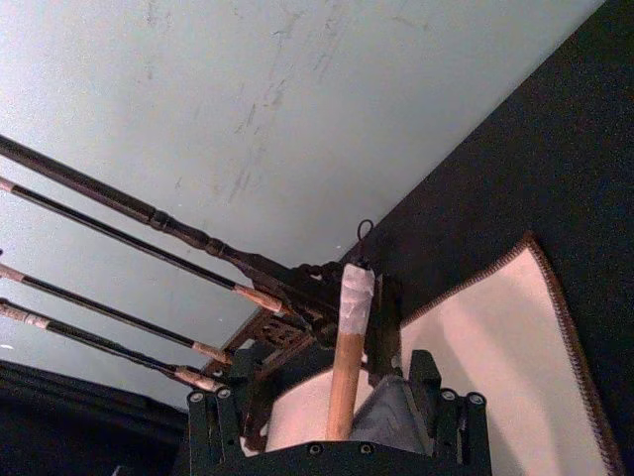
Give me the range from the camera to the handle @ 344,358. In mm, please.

approximately 189 mm

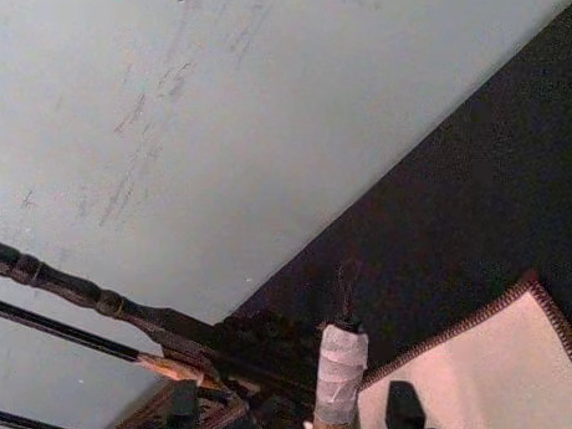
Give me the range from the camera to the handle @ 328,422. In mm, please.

approximately 156 mm

